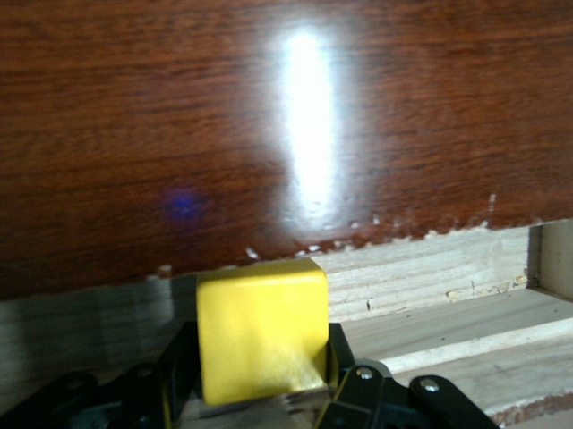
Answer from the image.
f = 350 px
the point at (439, 277) camera distance: 206 mm.
yellow block (x, y): (262, 326)
